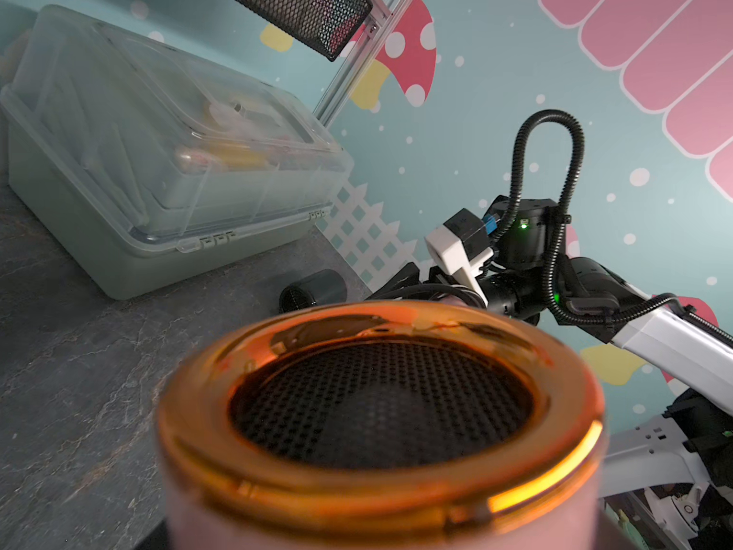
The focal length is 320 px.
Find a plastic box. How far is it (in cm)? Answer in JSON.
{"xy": [174, 166], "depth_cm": 29.9}
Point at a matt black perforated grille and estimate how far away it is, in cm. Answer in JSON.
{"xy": [321, 22], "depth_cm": 37.6}
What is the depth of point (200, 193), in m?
0.338
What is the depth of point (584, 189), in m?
0.640
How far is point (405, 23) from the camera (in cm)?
69.4
